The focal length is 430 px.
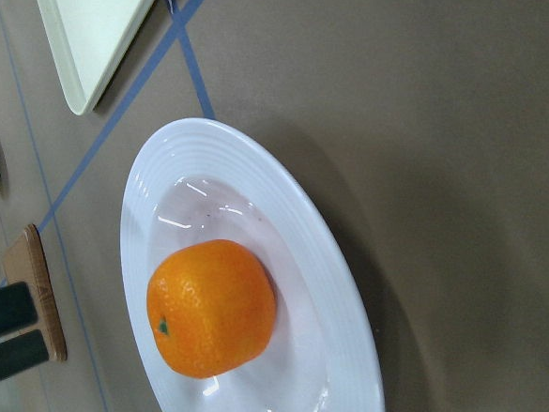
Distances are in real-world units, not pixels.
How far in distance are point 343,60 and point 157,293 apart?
0.144 m

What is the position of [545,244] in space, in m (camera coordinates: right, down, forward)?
(0.085, 0.012, 0.137)

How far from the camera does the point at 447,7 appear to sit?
146 mm

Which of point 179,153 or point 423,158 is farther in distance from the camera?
point 179,153

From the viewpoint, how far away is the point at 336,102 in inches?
7.41

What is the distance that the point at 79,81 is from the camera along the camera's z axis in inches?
15.85

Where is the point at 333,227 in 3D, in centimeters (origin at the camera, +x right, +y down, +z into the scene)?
(2.7, 1.0, 20.3)

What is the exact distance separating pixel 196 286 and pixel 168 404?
137 millimetres

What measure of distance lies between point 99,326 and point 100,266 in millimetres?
87

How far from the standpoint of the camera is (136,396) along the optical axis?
1.473ft

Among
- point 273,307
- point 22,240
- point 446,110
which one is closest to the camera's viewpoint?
point 446,110

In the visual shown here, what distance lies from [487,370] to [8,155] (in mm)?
773

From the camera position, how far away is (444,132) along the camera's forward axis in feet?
0.509

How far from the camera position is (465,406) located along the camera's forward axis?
0.553ft

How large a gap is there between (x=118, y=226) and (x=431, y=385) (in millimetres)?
313

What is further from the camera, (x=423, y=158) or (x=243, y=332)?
(x=243, y=332)

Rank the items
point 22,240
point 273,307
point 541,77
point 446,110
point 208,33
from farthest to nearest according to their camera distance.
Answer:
point 22,240 → point 208,33 → point 273,307 → point 446,110 → point 541,77

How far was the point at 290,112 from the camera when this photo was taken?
0.210m

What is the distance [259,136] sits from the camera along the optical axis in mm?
230

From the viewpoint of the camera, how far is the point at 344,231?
19.8cm

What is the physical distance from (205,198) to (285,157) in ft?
0.189

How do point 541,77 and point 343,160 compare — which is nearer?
point 541,77

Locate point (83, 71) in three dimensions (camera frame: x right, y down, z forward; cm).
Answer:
(-17.6, -12.3, 39.4)
